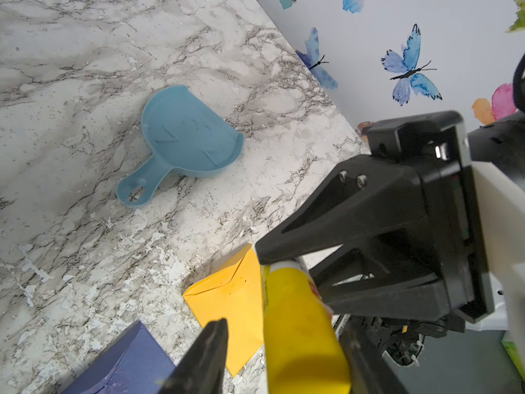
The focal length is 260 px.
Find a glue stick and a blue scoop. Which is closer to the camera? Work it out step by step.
Glue stick: pixel (305, 358), depth ≈ 7.8 cm
Blue scoop: pixel (196, 144), depth ≈ 40.2 cm
Depths: 7.8 < 40.2
Answer: glue stick
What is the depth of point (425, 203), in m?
0.10
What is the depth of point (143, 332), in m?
0.29
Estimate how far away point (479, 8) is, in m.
0.42
